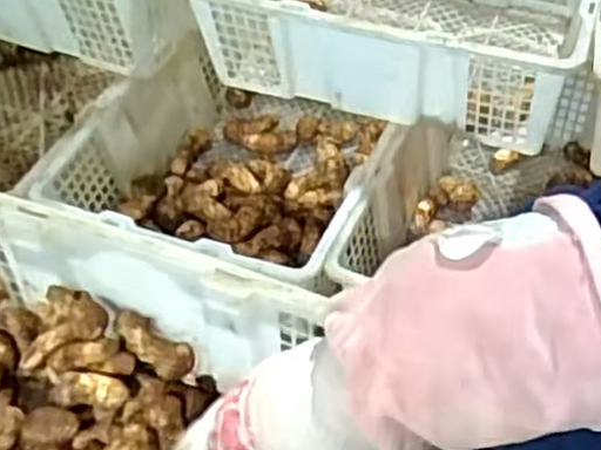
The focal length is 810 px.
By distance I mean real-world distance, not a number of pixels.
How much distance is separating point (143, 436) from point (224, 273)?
0.504 ft

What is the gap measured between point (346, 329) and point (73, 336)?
0.34m

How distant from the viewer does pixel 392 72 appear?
2.990 ft

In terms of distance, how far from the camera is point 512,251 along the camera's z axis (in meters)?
0.37

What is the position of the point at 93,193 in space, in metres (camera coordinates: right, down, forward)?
(-0.254, -0.041, 1.075)

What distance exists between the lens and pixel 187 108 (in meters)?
1.22

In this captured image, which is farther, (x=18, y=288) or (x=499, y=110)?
(x=499, y=110)

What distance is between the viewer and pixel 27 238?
0.65 m

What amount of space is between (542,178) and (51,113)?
751 millimetres

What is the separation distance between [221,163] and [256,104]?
152 millimetres

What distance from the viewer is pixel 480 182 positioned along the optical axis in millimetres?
1169

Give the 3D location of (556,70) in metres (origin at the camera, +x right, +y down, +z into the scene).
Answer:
(0.269, -0.162, 0.818)

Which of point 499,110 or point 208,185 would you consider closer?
point 499,110

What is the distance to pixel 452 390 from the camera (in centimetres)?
36.2

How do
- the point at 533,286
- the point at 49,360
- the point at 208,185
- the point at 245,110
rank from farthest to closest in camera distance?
the point at 245,110
the point at 208,185
the point at 49,360
the point at 533,286

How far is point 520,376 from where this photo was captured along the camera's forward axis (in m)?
0.36

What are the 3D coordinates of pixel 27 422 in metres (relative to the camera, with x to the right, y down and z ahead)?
(-0.200, 0.147, 0.666)

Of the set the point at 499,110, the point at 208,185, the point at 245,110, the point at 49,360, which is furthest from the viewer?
the point at 245,110

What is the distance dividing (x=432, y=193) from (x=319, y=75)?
0.843 ft

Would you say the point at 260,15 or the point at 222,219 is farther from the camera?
the point at 222,219

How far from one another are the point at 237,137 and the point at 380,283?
2.839 ft

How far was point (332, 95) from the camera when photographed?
1.00 metres

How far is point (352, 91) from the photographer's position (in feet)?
3.19
